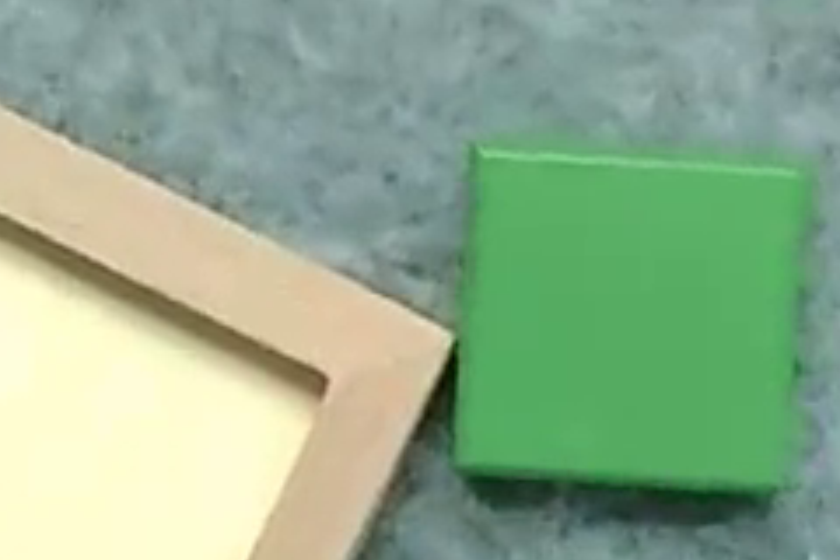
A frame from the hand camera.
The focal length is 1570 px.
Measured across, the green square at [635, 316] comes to 1.4 in.
